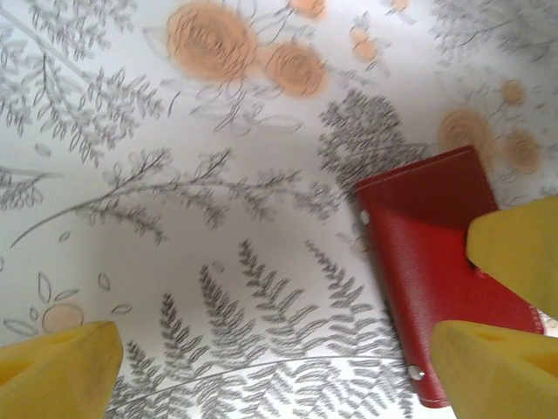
Q: Sideways, where's the metal snap at (416, 373) compared to the fingertips?
A: Right: 58 mm
Q: Sideways, where's the card holder at (425, 253) compared to the fingertips?
A: Right: 62 mm
Q: Robot, how far forward along the approach axis is the metal snap at (416, 373) from your fingertips?
A: 34 mm
